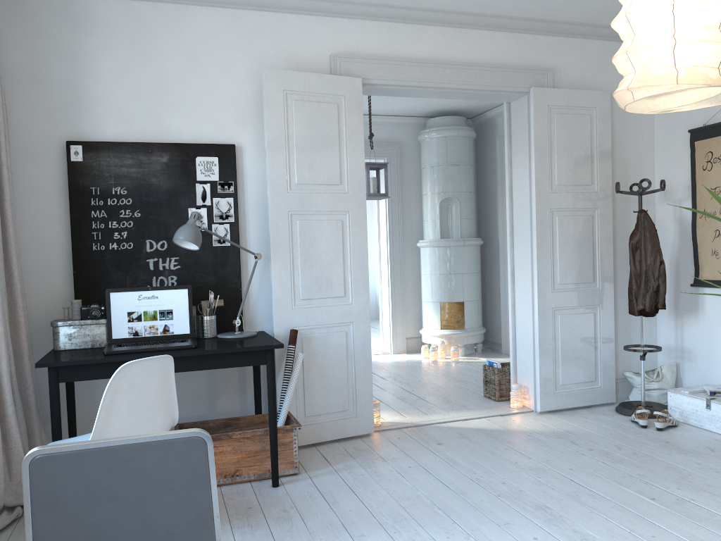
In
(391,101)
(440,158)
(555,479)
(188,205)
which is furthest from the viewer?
(440,158)

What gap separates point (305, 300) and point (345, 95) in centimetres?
134

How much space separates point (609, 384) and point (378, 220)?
3.72 metres

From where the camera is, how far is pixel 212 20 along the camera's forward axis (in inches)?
150

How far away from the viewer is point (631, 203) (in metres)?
4.82

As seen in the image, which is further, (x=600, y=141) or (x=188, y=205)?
(x=600, y=141)

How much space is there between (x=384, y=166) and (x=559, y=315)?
2080 mm

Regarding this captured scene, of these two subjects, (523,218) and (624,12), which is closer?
(624,12)

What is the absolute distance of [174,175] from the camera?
372 centimetres

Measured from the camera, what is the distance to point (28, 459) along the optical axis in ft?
4.63

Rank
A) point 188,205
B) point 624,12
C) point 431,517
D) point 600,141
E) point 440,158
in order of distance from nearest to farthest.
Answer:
1. point 624,12
2. point 431,517
3. point 188,205
4. point 600,141
5. point 440,158

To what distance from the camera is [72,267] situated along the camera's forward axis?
11.9 feet

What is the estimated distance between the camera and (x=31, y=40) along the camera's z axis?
3.52m

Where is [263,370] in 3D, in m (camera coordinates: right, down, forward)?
(-0.62, 0.56, 3.98)

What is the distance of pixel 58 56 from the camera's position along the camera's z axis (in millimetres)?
3565

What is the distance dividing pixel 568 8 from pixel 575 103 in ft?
2.13

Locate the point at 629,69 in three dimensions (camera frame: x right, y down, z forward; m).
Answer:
(0.73, -0.57, 1.69)

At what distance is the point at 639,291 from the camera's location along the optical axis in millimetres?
4360

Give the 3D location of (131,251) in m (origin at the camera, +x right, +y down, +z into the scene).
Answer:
(-1.34, -0.18, 3.66)

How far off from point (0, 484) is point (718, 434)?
4.05m

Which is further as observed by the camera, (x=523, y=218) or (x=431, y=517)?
(x=523, y=218)

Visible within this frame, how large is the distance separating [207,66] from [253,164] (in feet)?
2.12

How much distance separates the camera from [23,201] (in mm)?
3532
